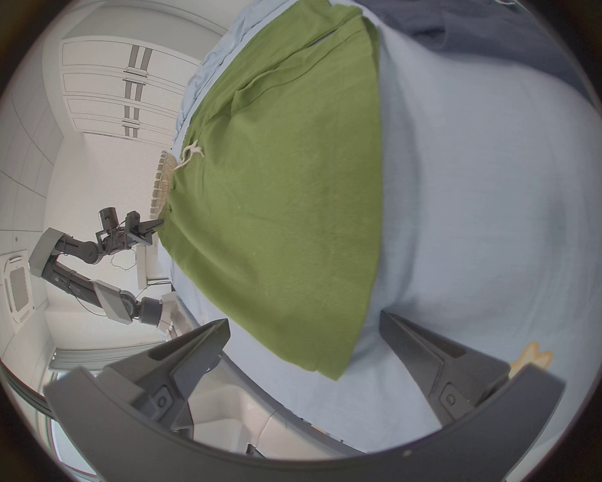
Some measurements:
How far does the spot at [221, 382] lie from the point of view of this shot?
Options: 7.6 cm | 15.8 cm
15.8 cm
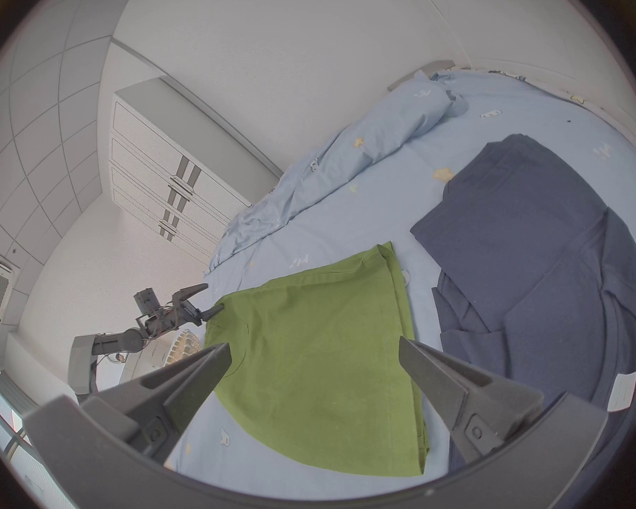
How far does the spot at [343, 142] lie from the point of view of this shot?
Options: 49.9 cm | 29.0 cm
49.9 cm
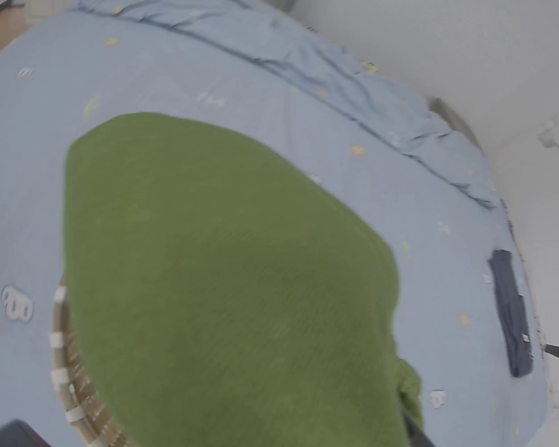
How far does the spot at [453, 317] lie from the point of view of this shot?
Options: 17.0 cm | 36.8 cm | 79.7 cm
36.8 cm
